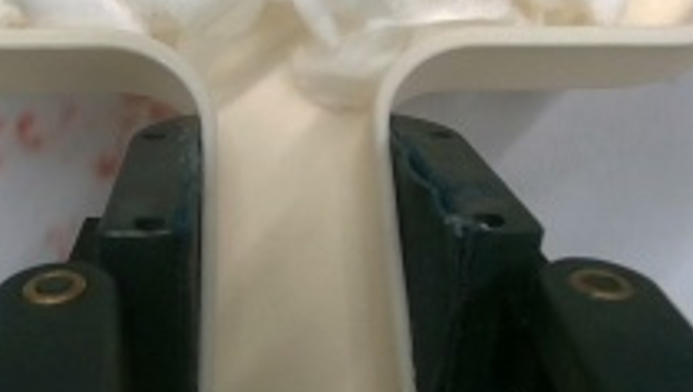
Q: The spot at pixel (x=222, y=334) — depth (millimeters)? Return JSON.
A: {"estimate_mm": 93}
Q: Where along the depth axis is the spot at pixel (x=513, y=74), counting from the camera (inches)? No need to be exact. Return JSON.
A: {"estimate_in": 4}
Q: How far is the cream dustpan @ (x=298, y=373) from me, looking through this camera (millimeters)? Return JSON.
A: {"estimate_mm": 93}
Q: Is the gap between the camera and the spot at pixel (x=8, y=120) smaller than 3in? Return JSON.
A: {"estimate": false}
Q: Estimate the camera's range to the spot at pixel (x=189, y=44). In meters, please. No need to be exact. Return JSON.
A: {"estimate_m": 0.11}
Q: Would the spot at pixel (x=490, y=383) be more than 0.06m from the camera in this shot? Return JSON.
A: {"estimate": true}
